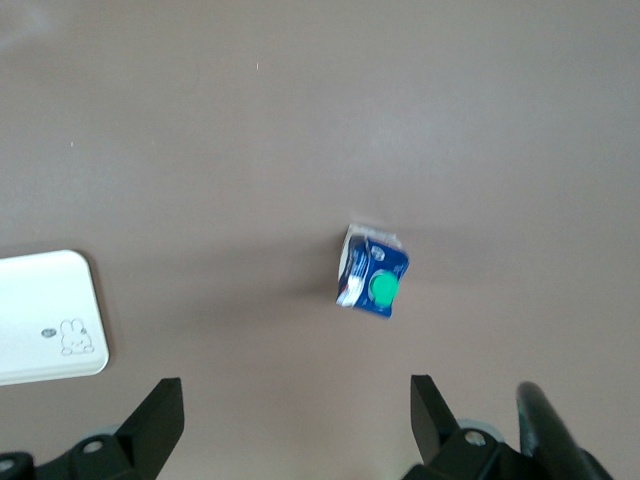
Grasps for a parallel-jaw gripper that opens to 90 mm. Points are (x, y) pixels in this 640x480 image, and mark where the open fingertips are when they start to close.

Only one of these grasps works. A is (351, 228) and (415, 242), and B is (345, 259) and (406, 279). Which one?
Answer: B

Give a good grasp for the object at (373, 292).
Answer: [[340, 265], [404, 286]]

